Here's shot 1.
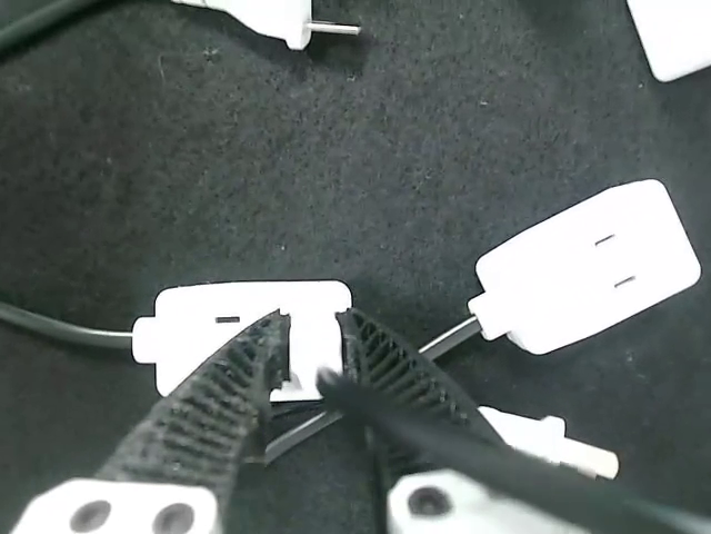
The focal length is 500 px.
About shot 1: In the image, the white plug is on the right.
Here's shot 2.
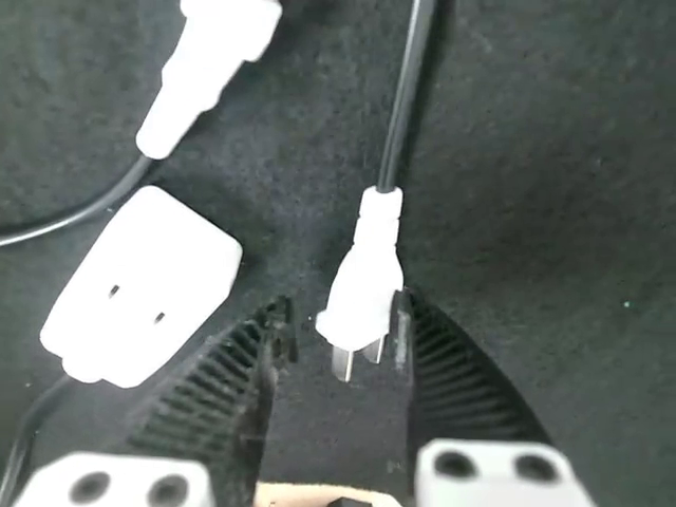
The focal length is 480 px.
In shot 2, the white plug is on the left.
